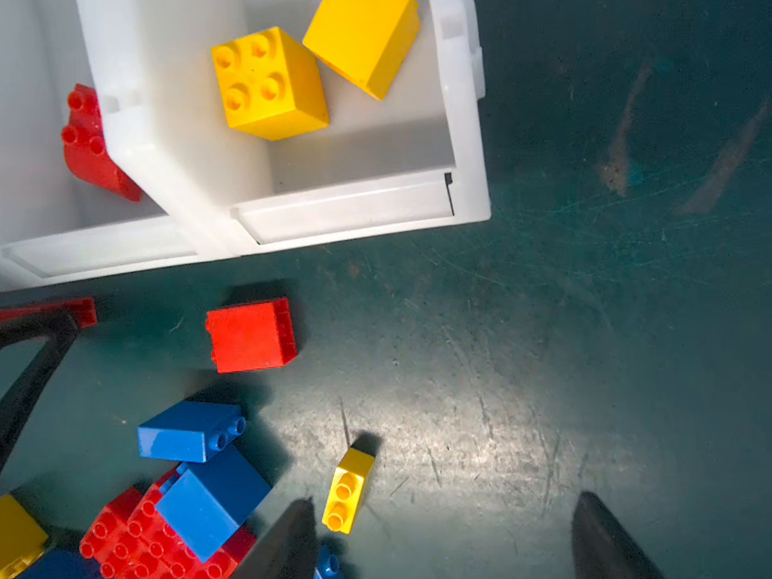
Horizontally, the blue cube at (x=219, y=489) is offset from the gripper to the left.
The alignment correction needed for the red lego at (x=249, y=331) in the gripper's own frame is 9.3 cm left and 3.6 cm down.
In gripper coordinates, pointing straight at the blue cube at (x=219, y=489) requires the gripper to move down.
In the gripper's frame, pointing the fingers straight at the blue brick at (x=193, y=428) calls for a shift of 12.1 cm left and 7.7 cm down.
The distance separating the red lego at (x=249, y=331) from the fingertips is 16.2 cm.
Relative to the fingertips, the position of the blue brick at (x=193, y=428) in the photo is higher.
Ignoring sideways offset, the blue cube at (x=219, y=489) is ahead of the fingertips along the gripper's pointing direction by 9.6 cm.
